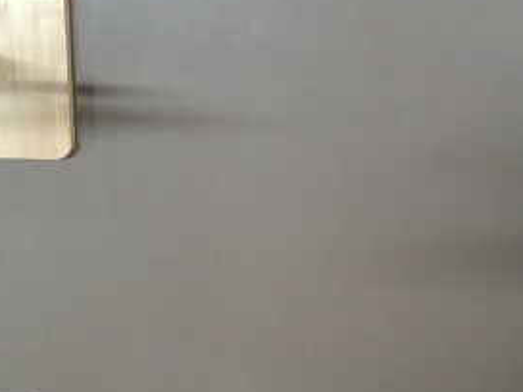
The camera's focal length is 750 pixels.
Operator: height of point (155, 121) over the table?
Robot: approx. 0.000 metres
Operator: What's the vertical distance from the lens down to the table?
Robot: approx. 0.659 metres
